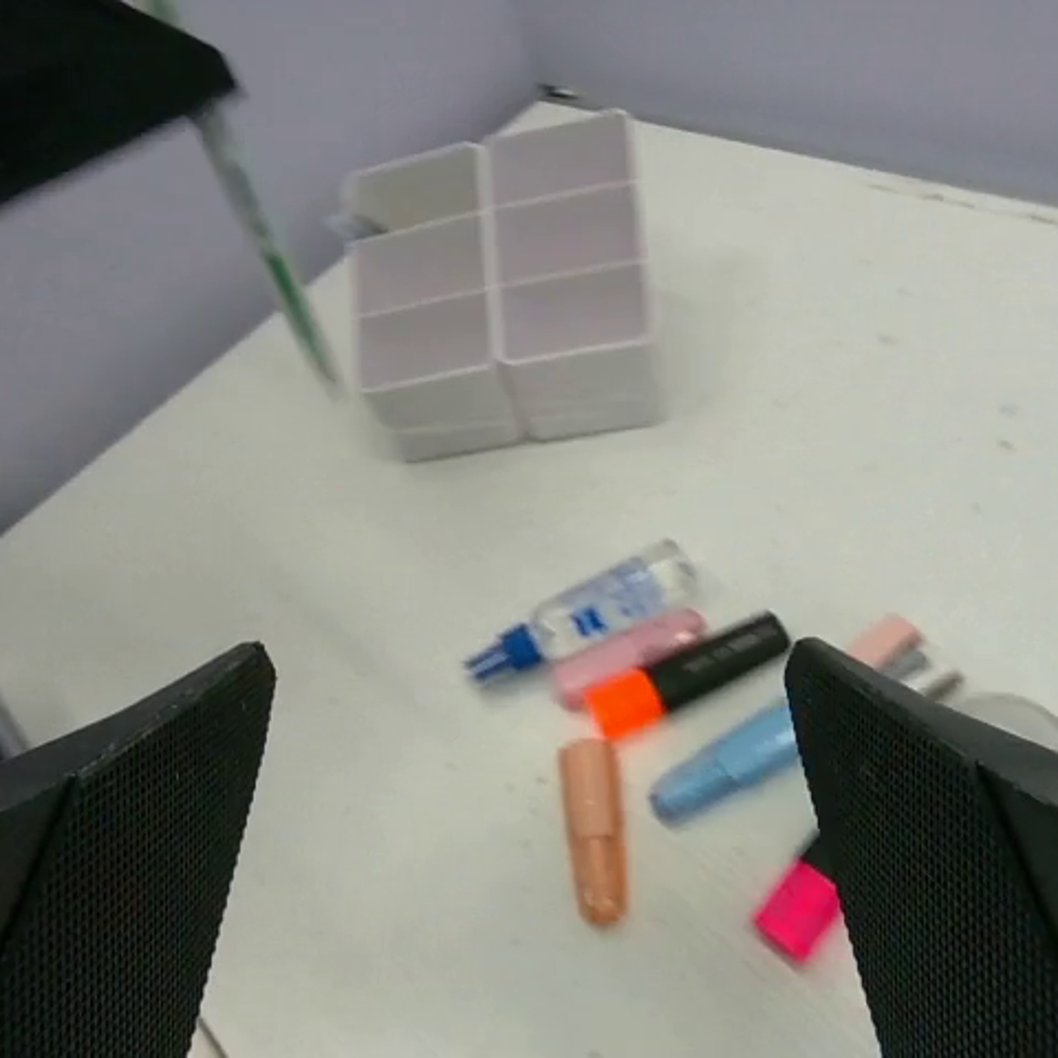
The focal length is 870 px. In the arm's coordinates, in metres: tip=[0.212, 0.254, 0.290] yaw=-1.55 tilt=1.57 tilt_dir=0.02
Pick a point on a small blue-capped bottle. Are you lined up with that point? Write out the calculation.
Small blue-capped bottle: at (649, 583)
Where the gripper would land if lowered vertically: (716, 1000)
Error right in the image ≈ -0.008 m
Error up in the image ≈ 0.192 m
Image right, in the arm's axes = (cos(yaw), sin(yaw)) = (cos(-1.55), sin(-1.55)) = (0.021, -1.000)
Image up, in the arm's axes = (-sin(yaw), cos(yaw)) = (1.000, 0.021)
Move = error right × image right + error up × image up = -0.008 × (0.021, -1.000) + 0.192 × (1.000, 0.021) = (0.192, 0.012) m
New position = tip + move = (0.212, 0.254) + (0.192, 0.012) = (0.404, 0.266) m
Length of the move = √(0.192² + 0.012²) = 0.192 m
Lined up (within 0.02 m)? 0.192 ≥ 0.02, so no
